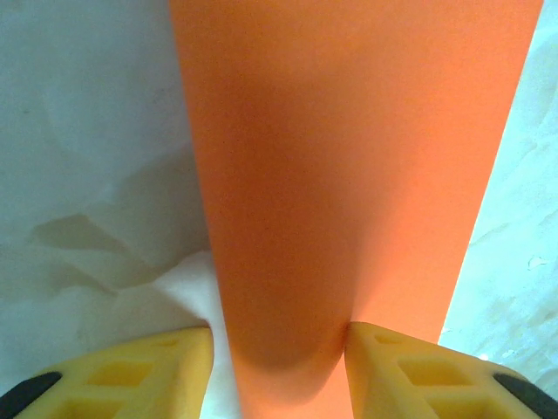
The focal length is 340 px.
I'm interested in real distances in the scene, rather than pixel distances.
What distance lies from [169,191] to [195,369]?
4.3 cm

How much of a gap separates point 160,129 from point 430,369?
7.3cm

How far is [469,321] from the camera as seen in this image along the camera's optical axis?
15.1 centimetres

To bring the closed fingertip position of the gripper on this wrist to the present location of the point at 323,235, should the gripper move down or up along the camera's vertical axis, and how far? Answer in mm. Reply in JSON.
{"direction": "up", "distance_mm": 29}

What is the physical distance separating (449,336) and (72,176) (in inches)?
6.17

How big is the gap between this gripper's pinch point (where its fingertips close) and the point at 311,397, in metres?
0.041

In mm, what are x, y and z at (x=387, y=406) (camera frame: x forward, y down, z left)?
(61, 35, -20)

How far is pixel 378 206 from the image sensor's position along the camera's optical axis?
88 mm

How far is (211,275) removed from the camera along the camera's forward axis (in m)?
0.080

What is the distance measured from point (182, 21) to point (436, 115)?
62 millimetres

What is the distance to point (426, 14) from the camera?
6.8cm

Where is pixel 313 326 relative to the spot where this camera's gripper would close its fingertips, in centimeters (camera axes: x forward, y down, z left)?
(0.4, -0.2, -1.1)

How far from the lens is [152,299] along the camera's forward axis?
3.03 inches

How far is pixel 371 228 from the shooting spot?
0.296 ft

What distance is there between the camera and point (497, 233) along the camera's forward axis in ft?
0.408

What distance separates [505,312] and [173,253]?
164mm

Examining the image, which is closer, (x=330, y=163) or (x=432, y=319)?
(x=330, y=163)

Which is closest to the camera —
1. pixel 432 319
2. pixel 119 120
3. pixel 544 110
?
pixel 119 120

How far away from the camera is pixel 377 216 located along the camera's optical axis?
0.089m

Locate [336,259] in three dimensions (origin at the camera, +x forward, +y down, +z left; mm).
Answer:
(90, 12, -17)

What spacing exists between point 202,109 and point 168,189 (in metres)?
0.017

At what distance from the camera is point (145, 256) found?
7.1cm

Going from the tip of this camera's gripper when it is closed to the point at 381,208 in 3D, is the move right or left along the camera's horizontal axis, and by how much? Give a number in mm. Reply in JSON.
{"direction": "right", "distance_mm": 27}

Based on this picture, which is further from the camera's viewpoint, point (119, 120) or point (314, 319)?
point (314, 319)

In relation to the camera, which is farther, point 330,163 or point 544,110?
point 544,110

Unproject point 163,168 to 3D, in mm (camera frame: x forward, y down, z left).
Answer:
(64, -8, 21)

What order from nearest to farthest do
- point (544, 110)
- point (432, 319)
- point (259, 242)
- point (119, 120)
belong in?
point (119, 120) < point (259, 242) < point (544, 110) < point (432, 319)
